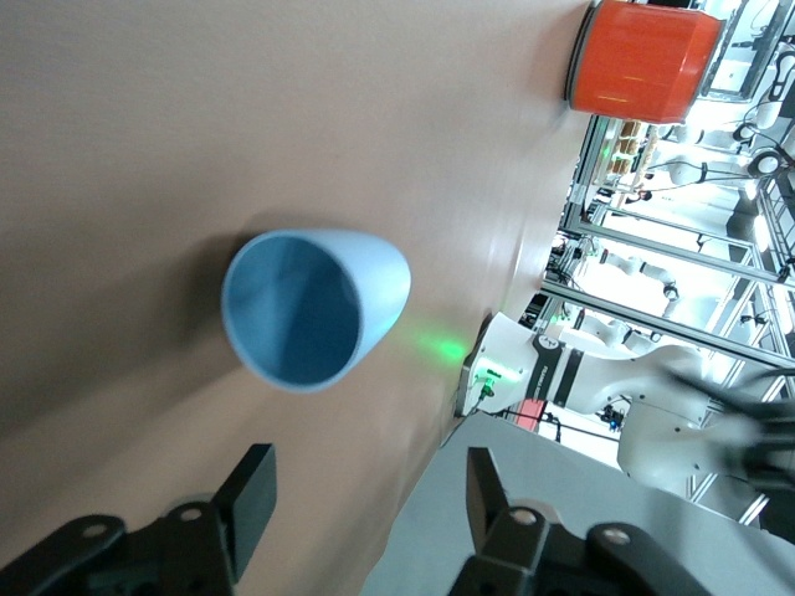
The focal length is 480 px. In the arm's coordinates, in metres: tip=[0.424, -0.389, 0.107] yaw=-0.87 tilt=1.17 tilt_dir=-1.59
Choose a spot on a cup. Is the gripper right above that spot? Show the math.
Cup: pixel (311, 297)
Where the gripper would land: (148, 368)
Error right in the image ~ 0.083 m
Error up in the image ~ -0.015 m (as if seen from straight overhead; perspective puts the point's pixel above the landing spot)
Image right, in the arm's axes = (cos(yaw), sin(yaw)) = (cos(-0.87), sin(-0.87)) = (0.645, -0.764)
Image up, in the arm's axes = (-sin(yaw), cos(yaw)) = (0.764, 0.645)
Move = error right * image right + error up * image up = 0.083 * (0.645, -0.764) + (-0.015) * (0.764, 0.645) = (0.042, -0.073) m
Target = tip + move = (0.424, -0.389) + (0.042, -0.073) = (0.466, -0.462) m
Distance to move = sqrt(0.042**2 + (-0.073)**2) = 0.084 m
Lined up (within 0.02 m)? 0.084 >= 0.02, so no
